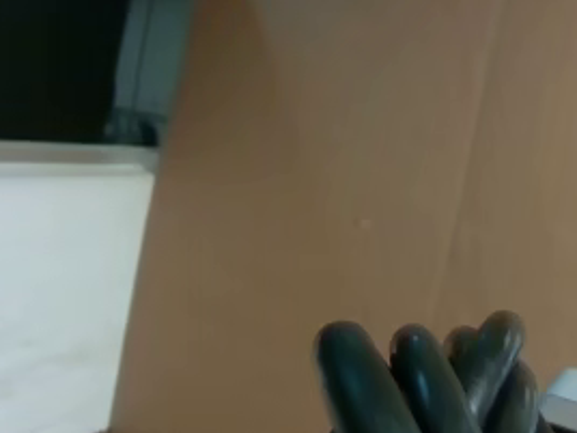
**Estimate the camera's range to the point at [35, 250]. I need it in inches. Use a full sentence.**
The depth of the point at [35, 250] is 34 in.

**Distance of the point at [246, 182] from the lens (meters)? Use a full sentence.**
From the lens, the point at [246, 182] is about 0.94 m away.

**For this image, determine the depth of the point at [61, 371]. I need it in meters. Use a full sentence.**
The distance between the lens and the point at [61, 371] is 0.94 m.

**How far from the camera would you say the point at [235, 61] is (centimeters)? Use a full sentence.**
The camera is separated from the point at [235, 61] by 94 cm.

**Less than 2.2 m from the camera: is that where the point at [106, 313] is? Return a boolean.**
True

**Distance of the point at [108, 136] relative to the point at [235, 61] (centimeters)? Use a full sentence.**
In the real scene, the point at [235, 61] and the point at [108, 136] are separated by 21 cm, point to point.

